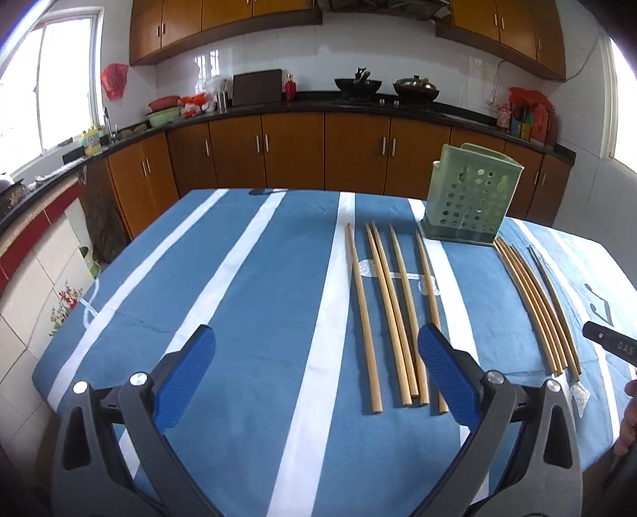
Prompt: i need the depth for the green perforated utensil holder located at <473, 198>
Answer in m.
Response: 0.287 m

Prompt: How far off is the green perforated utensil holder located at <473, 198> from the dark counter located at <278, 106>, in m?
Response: 1.363 m

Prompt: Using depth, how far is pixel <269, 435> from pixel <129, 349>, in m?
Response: 0.166 m

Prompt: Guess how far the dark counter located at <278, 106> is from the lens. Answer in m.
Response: 1.259 m

